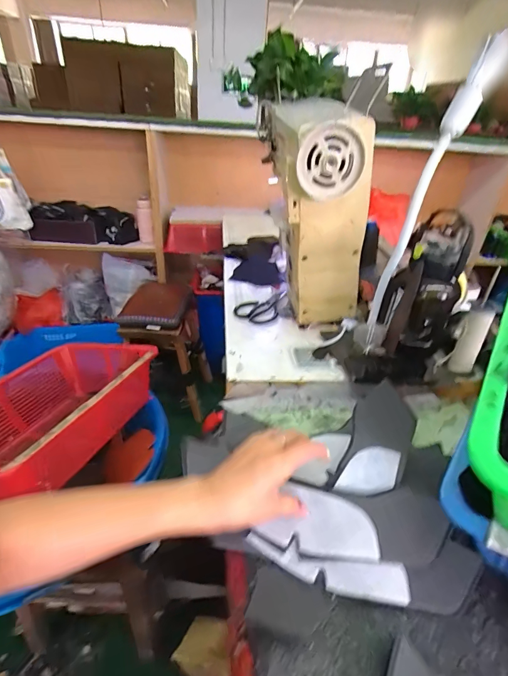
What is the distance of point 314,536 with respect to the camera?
0.39 metres

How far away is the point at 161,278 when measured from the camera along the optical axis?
6.306 ft

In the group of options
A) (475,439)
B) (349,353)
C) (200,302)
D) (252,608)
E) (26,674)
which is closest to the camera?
(475,439)

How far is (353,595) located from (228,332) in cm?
53.2

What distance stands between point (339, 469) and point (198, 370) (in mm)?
1515

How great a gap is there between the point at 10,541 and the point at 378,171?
198.3 centimetres

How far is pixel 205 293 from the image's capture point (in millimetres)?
1643

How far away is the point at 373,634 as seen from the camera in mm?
336

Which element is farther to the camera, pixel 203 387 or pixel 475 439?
pixel 203 387

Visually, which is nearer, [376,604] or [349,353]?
[376,604]

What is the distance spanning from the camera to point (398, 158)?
5.757 feet

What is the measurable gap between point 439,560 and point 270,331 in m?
0.52

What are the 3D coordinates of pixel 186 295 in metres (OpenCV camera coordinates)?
(-0.314, -0.198, 1.673)

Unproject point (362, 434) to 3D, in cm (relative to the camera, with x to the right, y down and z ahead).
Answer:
(16.2, 14.3, 52.8)

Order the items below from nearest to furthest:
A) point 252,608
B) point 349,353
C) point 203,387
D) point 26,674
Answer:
point 252,608 < point 349,353 < point 26,674 < point 203,387

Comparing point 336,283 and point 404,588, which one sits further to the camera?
point 336,283

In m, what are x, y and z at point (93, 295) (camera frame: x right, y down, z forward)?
(-0.875, -0.234, 1.944)

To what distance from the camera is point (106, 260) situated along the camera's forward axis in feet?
6.30

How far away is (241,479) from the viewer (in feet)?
1.11

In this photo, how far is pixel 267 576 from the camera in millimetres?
368

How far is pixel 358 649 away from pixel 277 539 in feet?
0.38

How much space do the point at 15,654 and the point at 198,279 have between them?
1478mm

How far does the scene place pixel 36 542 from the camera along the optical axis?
0.30 m
